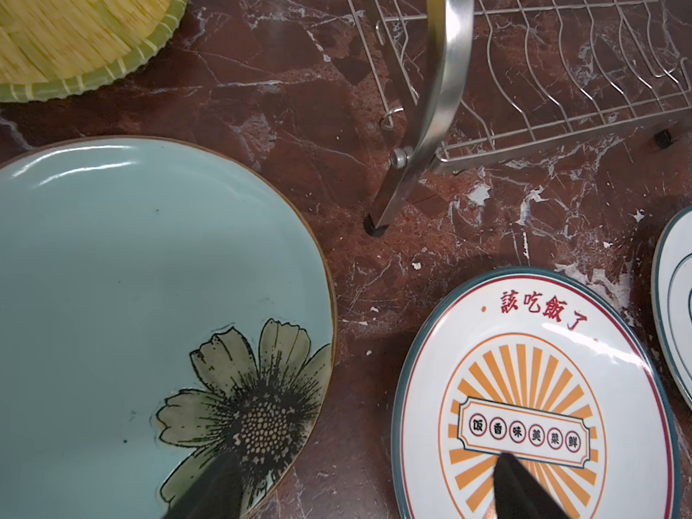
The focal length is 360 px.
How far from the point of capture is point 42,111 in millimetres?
225

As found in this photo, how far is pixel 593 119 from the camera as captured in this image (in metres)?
0.322

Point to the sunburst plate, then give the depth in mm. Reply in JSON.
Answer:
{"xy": [528, 394], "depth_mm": 232}

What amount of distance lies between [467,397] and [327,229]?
0.444ft

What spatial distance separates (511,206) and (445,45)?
0.183 metres

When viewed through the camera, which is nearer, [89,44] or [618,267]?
[89,44]

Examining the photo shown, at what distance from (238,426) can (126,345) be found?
69 millimetres

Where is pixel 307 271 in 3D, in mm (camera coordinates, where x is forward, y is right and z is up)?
(209, -21, -7)

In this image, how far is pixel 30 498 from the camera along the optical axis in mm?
163

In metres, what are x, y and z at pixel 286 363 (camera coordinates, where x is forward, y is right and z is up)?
(0.201, -0.032, -0.054)

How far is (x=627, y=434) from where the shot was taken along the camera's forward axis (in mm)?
233

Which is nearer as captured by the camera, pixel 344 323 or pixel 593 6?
pixel 344 323

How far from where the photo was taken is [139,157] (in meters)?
0.207

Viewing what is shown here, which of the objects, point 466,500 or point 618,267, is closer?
point 466,500

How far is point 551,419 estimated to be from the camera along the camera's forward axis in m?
0.231

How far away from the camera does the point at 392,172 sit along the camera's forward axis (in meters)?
0.183

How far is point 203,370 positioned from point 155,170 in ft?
0.347

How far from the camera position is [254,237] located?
214mm

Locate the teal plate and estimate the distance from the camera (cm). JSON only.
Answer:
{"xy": [68, 311], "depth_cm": 19.3}
